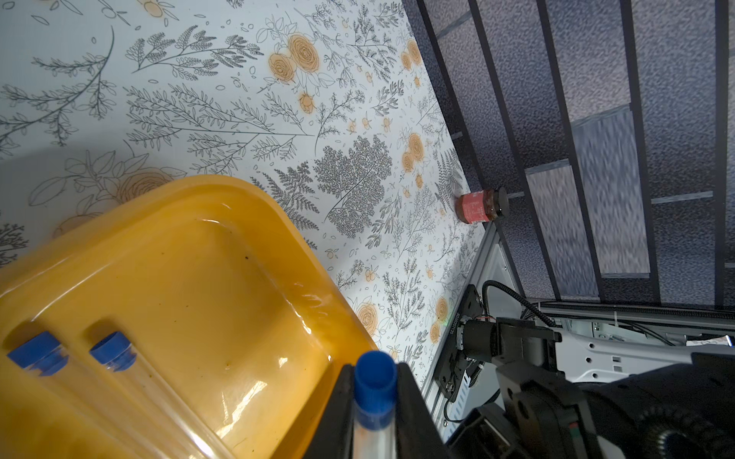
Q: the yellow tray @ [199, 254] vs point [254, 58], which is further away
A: point [254, 58]
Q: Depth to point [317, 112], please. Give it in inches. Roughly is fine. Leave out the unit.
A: 12
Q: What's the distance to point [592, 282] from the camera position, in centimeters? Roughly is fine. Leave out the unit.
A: 62
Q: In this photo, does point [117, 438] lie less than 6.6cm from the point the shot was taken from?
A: nope
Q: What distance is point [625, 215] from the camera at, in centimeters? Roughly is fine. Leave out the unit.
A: 51
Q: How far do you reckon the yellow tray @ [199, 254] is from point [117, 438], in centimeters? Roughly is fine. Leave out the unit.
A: 11
